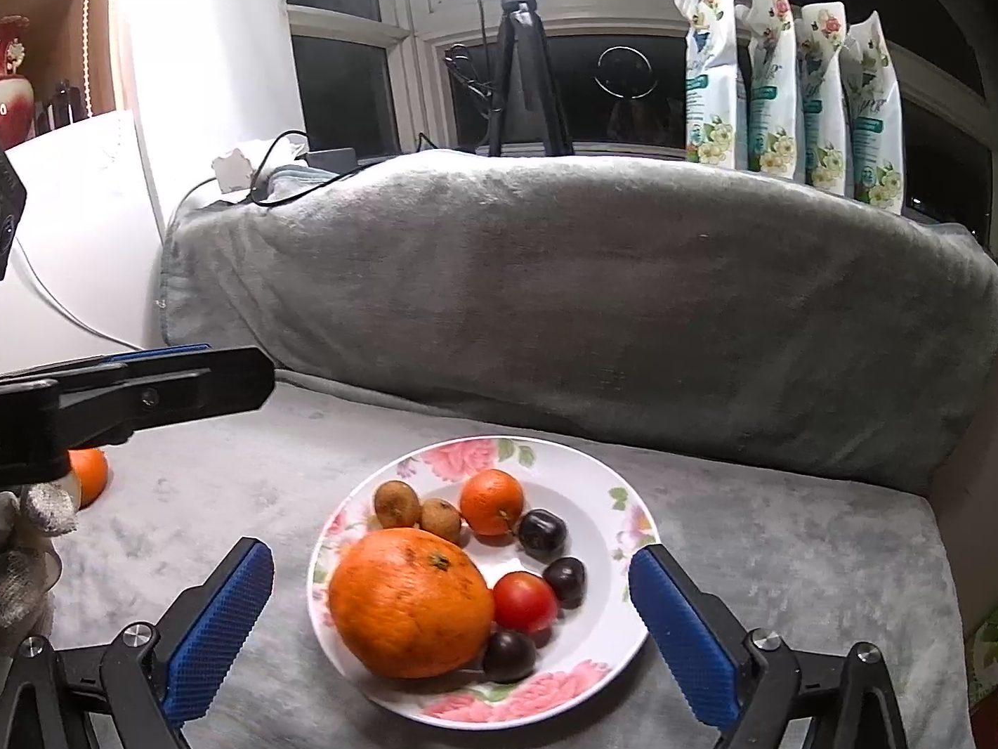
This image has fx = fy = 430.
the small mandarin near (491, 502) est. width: 37 mm
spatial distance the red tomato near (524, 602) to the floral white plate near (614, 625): 43 mm
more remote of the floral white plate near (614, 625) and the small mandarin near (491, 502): the small mandarin
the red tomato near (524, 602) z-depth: 179 mm
